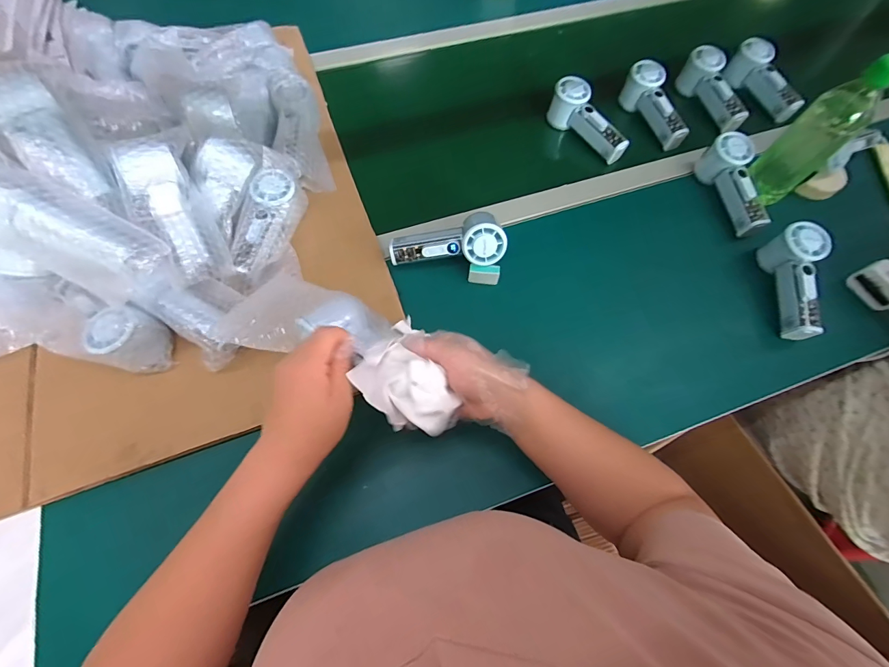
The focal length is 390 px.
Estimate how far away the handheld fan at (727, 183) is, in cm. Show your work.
Edges: (712, 142), (769, 224)
True size: about 15.5 cm
Apparent size = sqrt((769 - 712)^2 + (224 - 142)^2) = 100 px
Distance from the camera = focal length * true size / apparent size = 390 * 15.5 / 100 = 60.5 cm
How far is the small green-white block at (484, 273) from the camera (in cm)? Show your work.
Edges: (468, 274), (500, 275)
True size: about 4.3 cm
Apparent size = sqrt((500 - 468)^2 + (275 - 274)^2) = 32 px
Distance from the camera = focal length * true size / apparent size = 390 * 4.3 / 32 = 52.4 cm
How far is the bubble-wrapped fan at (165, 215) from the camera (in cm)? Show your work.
Edges: (127, 141), (205, 278)
True size: about 18.6 cm
Apparent size = sqrt((205 - 127)^2 + (278 - 141)^2) = 158 px
Distance from the camera = focal length * true size / apparent size = 390 * 18.6 / 158 = 45.9 cm
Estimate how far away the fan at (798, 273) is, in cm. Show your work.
Edges: (794, 222), (794, 340)
True size: about 16.7 cm
Apparent size = 340 - 222 = 118 px
Distance from the camera = focal length * true size / apparent size = 390 * 16.7 / 118 = 55.2 cm
